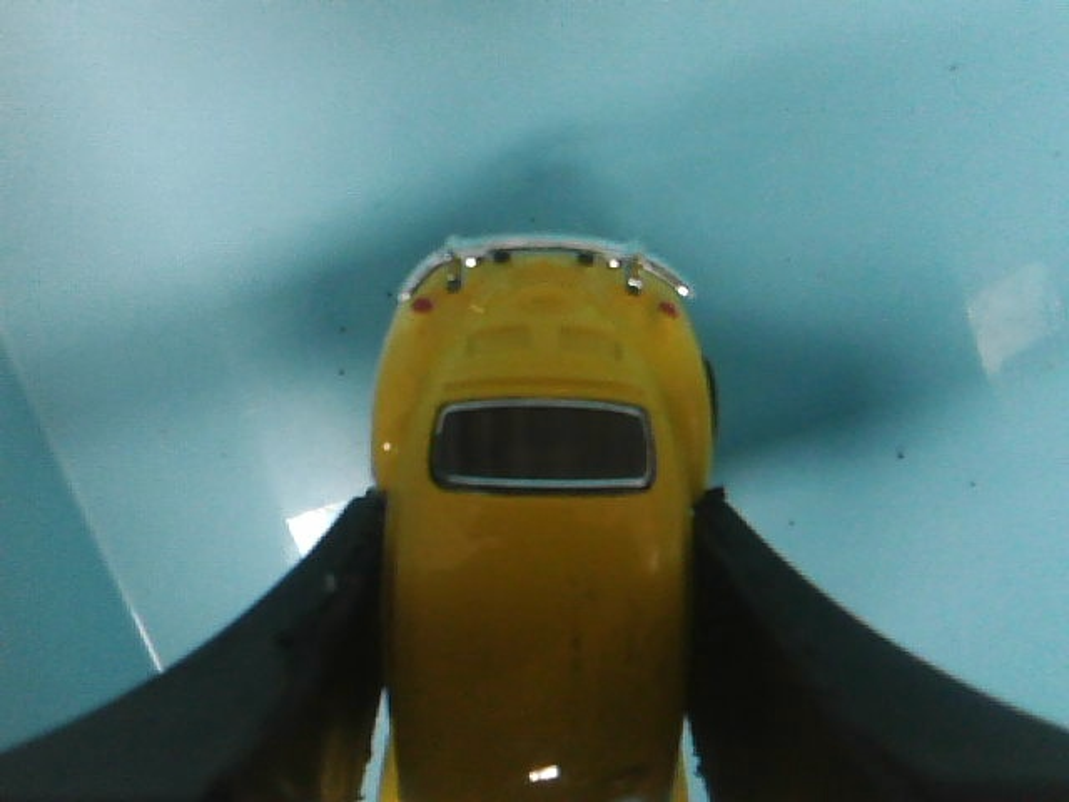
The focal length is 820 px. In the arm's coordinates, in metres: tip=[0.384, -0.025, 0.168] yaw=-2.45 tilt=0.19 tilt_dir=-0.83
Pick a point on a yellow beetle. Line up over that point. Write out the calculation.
Yellow beetle: at (543, 435)
Spot straight below the gripper: (532, 601)
Gap right in the picture ≈ 0.000 m
Gap up in the picture ≈ 0.027 m
Picture right, in the arm's axes = (cos(yaw), sin(yaw)) = (cos(-2.45), sin(-2.45)) = (-0.770, -0.638)
Picture up, in the arm's axes = (-sin(yaw), cos(yaw)) = (0.638, -0.770)
Move = gap right × picture right + gap up × picture up = 0.000 × (-0.770, -0.638) + 0.027 × (0.638, -0.770) = (0.017, -0.021) m
Goal = tip + move = (0.384, -0.025) + (0.017, -0.021) = (0.401, -0.046) m
Length of the move = √(0.017² + (-0.021)²) = 0.027 m
Lined up before the move (within 0.02 m)? 0.027 ≥ 0.02, so no
